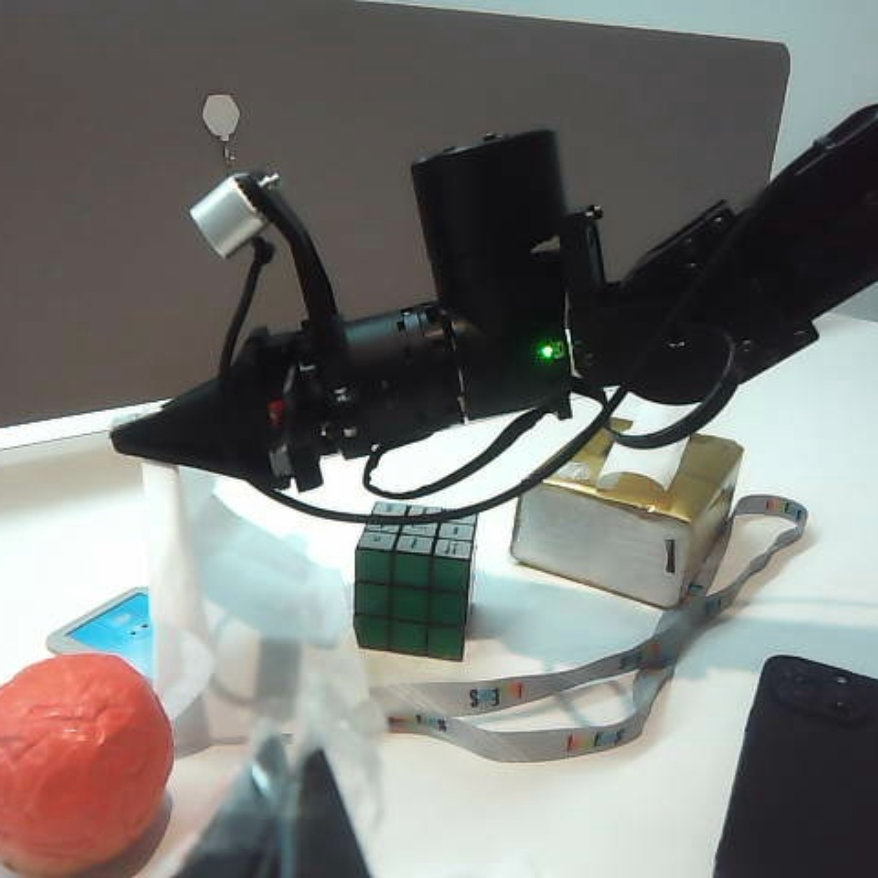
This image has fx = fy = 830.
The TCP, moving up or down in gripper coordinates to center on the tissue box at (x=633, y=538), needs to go 19 cm down.
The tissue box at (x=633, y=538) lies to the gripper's right.
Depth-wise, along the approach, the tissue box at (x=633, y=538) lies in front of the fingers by 31 cm.
